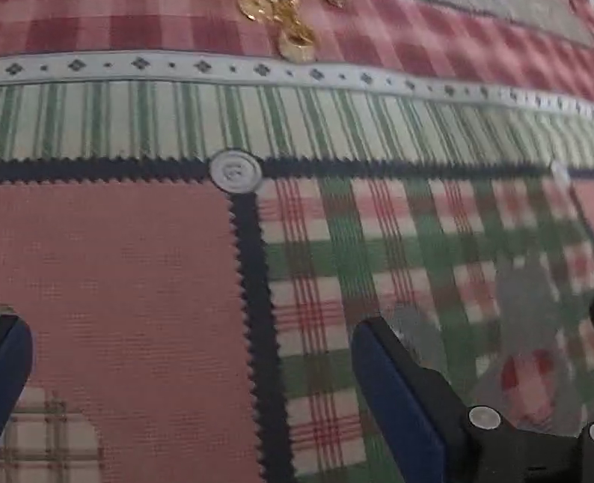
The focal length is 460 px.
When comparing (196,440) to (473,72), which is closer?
(196,440)

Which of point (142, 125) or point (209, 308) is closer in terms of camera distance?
point (209, 308)

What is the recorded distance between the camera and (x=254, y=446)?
6.48 inches

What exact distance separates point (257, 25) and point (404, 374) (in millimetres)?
228

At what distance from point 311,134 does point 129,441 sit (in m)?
0.166

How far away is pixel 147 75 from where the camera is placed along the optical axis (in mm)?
213

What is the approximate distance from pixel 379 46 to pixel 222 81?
11.9cm

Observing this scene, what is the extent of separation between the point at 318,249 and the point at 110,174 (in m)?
0.098

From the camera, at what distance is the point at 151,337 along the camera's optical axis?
0.549 ft

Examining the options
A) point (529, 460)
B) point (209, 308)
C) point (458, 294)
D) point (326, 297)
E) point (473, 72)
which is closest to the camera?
point (529, 460)

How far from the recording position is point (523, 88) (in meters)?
0.330

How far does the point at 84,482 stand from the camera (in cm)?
13.7

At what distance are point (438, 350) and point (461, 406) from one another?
131 millimetres

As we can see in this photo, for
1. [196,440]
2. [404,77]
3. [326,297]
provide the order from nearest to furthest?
1. [196,440]
2. [326,297]
3. [404,77]

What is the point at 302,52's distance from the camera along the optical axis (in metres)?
0.251

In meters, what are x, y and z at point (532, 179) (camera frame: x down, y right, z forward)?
(-0.037, 0.162, 0.284)

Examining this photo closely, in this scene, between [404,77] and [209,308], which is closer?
[209,308]

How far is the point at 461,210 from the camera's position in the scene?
0.249 metres

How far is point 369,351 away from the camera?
109mm

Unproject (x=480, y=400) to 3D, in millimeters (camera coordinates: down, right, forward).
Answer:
(78, 94, 207)

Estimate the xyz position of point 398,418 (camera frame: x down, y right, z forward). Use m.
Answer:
(0.037, 0.023, 0.092)

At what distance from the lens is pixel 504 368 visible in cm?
22.0
